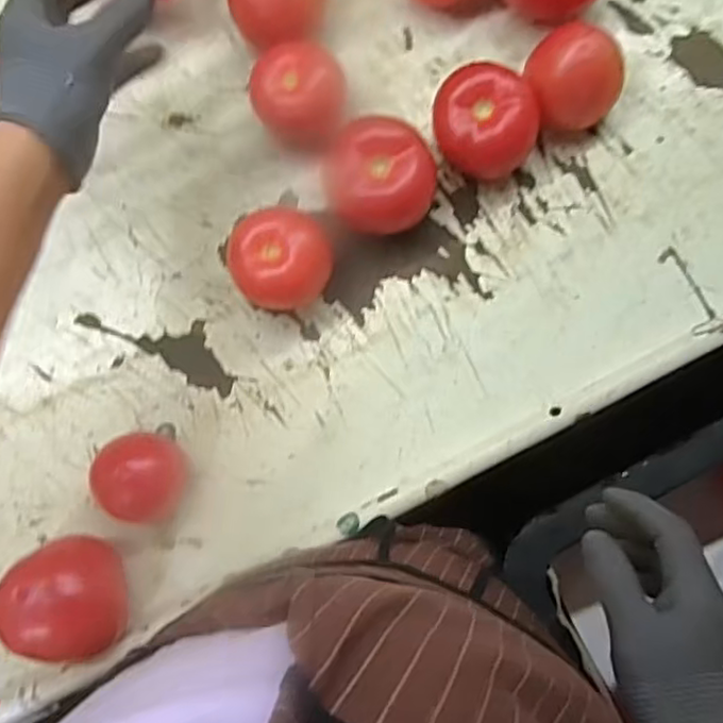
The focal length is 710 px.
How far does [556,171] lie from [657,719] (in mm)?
369

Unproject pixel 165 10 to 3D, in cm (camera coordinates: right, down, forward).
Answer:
(-14.7, -26.7, 55.2)

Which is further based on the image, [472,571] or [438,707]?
[472,571]

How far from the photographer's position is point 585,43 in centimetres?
47.0

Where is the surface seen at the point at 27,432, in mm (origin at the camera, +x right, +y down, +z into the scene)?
(-245, 53, 539)

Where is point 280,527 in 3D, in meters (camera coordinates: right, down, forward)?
(-0.057, 0.121, 0.515)

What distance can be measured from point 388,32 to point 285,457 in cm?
33.2

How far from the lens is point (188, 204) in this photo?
1.807ft

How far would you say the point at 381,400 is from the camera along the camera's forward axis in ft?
1.689

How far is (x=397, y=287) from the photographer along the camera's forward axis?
52.4 centimetres

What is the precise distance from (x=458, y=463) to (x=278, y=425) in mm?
135

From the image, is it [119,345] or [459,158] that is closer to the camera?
[459,158]

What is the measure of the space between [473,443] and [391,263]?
14.7 centimetres

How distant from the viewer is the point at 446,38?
0.541 metres

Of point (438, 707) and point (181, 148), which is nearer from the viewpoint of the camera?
point (438, 707)

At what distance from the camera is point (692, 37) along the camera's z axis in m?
0.525

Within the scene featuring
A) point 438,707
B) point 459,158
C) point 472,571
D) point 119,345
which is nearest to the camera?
point 438,707

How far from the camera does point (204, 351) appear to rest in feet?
1.746

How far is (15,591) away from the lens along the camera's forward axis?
18.38 inches

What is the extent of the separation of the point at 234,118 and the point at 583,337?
1.015 feet

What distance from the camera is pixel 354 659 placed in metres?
0.200

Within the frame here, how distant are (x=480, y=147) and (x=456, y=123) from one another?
0.073 ft

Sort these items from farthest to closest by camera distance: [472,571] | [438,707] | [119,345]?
[119,345] → [472,571] → [438,707]
